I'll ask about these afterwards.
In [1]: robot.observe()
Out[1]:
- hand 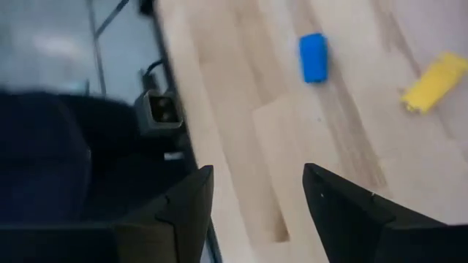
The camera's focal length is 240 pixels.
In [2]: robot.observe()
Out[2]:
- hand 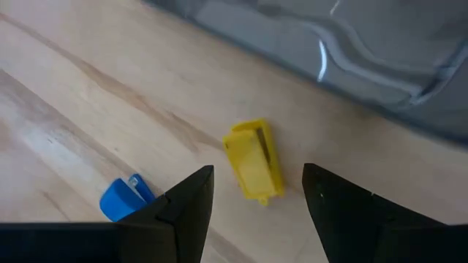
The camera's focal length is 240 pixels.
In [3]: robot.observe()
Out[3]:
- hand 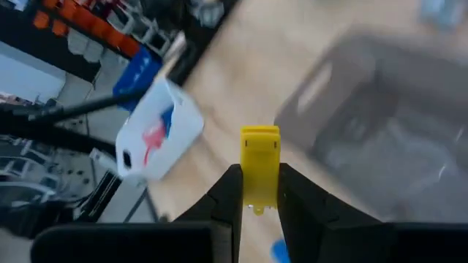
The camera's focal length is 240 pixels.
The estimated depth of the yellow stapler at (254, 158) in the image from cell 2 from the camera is 104 mm.
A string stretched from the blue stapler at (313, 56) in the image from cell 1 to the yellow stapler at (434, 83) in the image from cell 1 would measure 82 mm.
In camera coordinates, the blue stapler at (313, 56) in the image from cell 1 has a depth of 190 mm.
